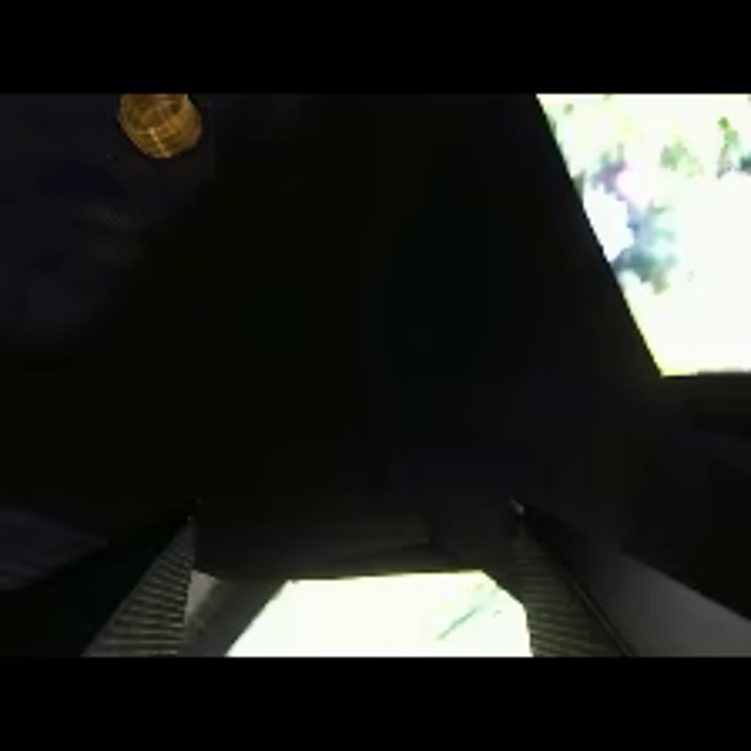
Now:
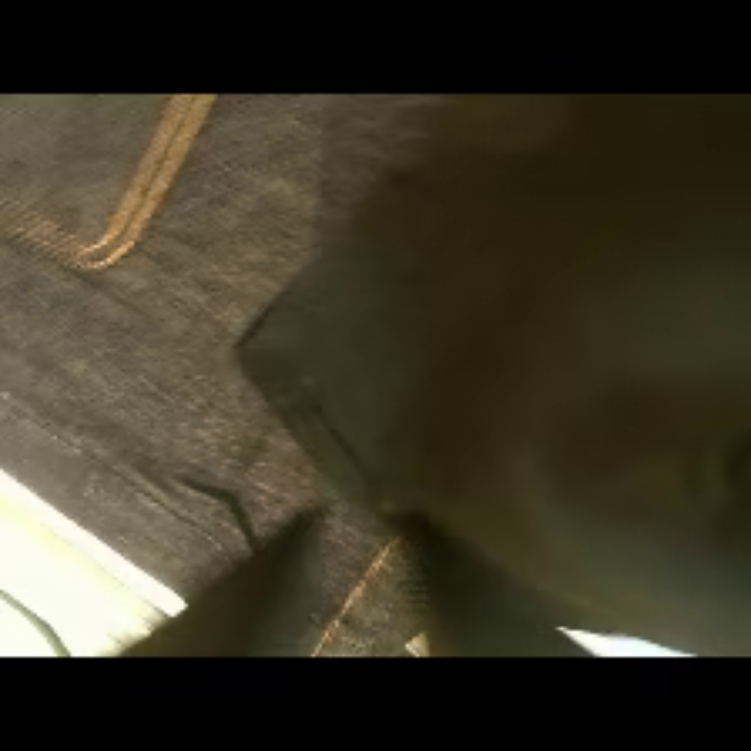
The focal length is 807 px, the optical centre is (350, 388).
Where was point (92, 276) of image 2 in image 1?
out of view
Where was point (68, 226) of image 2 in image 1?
out of view
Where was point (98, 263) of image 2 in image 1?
out of view
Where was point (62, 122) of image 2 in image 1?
out of view
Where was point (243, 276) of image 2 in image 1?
out of view
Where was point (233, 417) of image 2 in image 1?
out of view
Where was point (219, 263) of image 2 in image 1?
out of view
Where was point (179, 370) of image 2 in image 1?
out of view
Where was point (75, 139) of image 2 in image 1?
out of view
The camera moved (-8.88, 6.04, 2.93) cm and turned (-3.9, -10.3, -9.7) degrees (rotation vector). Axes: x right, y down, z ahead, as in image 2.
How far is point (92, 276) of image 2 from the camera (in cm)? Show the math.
Match in image 1: out of view, so can't triangulate
Depth ≈ 24.8 cm
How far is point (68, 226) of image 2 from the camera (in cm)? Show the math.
Match in image 1: out of view, so can't triangulate
Depth ≈ 24.6 cm
